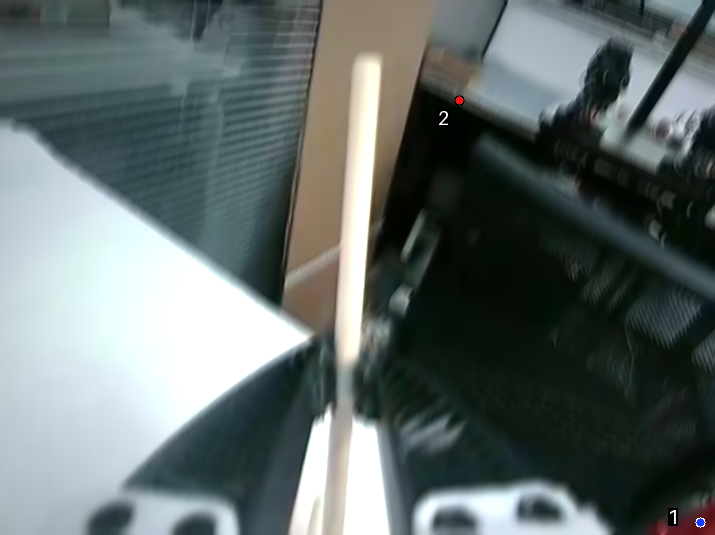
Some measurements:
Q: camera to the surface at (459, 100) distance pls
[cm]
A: 151.3
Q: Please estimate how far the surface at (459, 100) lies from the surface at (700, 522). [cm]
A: 118.2
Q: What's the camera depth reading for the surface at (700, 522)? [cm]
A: 101.3
